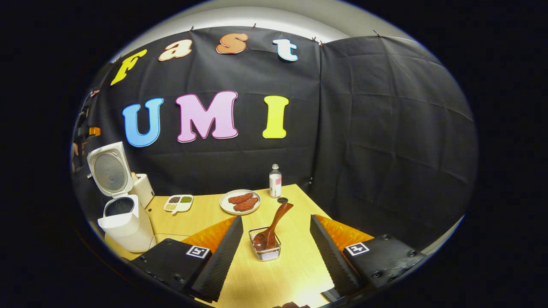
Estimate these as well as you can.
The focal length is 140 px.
Of the point at [201, 99] and the chopstick holder near [266, 251], the one sitting further away is the point at [201, 99].
The distance of the wooden spoon near [271, 226] from the chopstick holder near [266, 251] is about eight centimetres.
Of the two, the wooden spoon near [271, 226] and the bottle near [275, 180], the one nearest the camera is the wooden spoon.
The small dark cap near [282, 199] is at a depth of sixty-five centimetres.
Going straight from the bottle near [275, 180] to the small dark cap near [282, 199] covers twelve centimetres.
Between the point at [253, 187] and the point at [201, 95], the object deeper in the scene is the point at [253, 187].
The point at [366, 92] is at a depth of sixty-four centimetres.
Comparing the point at [215, 136] with the point at [260, 200], the nearer to the camera is the point at [260, 200].
